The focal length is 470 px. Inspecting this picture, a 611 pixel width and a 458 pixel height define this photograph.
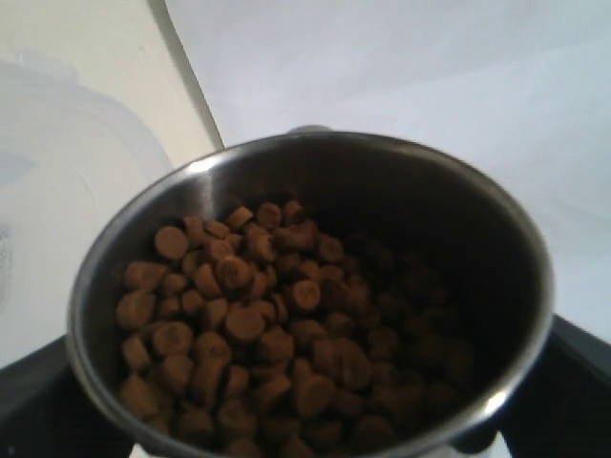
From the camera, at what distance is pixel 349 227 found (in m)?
0.121

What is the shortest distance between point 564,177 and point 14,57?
35.5 cm

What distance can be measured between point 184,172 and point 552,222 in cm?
28.5

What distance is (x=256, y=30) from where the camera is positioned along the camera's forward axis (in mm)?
380

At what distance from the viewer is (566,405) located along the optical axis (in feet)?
0.244

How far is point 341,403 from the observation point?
0.082m

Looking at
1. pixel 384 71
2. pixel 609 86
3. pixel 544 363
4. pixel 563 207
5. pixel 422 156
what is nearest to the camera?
pixel 544 363

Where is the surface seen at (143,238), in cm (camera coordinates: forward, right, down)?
(10.1, -3.4, 0.6)

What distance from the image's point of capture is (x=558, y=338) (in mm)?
76

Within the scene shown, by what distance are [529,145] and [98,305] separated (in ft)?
0.969

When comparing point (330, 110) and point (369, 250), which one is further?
point (330, 110)

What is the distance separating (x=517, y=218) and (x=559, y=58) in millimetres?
247

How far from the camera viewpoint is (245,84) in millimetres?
402

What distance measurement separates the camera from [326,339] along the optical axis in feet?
0.294

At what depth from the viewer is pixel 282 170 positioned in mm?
115

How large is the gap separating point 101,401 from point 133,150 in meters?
0.314

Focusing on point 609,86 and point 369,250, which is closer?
point 369,250

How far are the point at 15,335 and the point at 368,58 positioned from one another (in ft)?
0.937

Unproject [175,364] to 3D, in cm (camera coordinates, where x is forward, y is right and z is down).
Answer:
(8.4, -2.3, 2.7)

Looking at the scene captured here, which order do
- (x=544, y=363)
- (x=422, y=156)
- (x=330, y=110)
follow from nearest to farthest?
1. (x=544, y=363)
2. (x=422, y=156)
3. (x=330, y=110)

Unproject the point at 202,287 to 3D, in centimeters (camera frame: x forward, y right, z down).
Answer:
(9.8, -2.1, 1.6)

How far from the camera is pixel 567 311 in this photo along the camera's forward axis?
328mm
